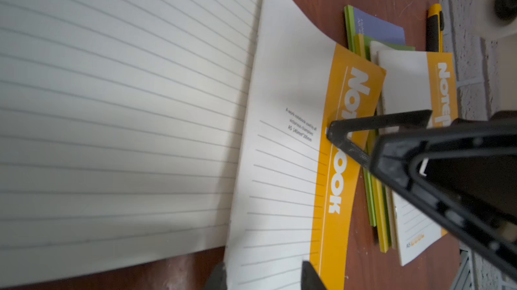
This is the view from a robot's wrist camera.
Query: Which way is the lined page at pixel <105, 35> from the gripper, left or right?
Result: left
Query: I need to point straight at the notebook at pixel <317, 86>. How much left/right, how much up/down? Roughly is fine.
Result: right: 2 in and up: 2 in
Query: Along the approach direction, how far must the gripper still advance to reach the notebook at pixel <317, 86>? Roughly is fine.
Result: 4 in
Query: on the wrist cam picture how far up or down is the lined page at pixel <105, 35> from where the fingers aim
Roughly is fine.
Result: up: 3 in
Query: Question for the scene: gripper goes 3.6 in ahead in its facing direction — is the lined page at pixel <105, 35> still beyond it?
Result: nope
